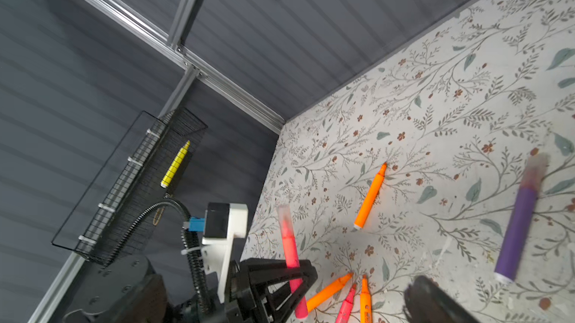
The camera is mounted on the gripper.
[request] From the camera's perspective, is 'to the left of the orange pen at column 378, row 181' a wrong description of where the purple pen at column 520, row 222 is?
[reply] Yes
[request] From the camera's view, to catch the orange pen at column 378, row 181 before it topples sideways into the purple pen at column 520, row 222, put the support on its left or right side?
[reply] Right
